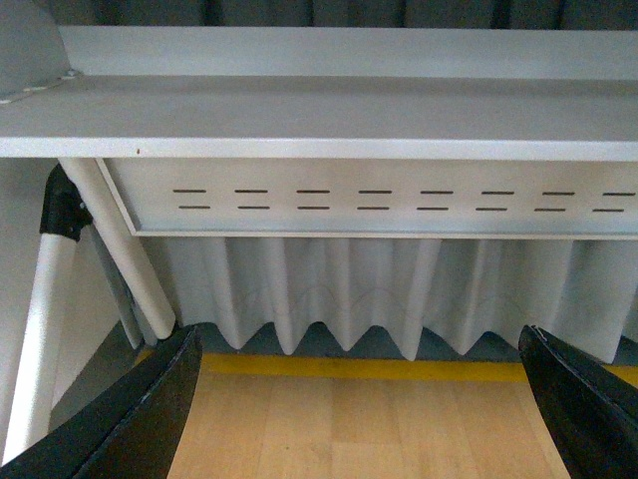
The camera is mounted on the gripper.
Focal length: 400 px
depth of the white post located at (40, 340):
46 cm
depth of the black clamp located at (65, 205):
50 cm
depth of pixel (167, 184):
51 cm
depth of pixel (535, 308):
69 cm
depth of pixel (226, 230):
59 cm
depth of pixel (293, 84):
53 cm
